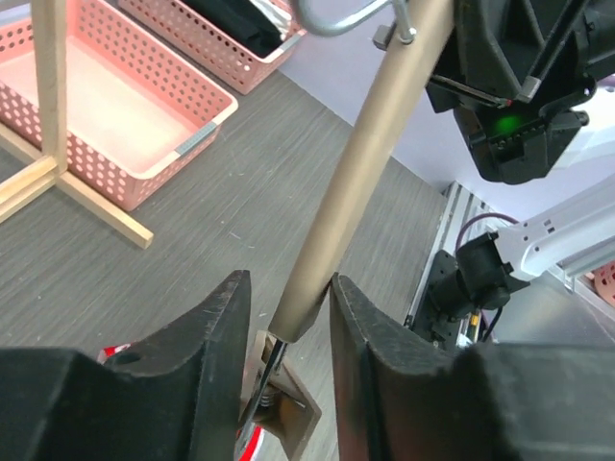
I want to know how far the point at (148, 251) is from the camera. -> I'd estimate 485 mm.
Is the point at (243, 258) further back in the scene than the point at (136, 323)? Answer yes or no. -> yes
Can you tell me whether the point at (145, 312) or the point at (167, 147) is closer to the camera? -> The point at (145, 312) is in front.
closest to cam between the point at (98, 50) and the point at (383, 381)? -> The point at (383, 381) sits closer.
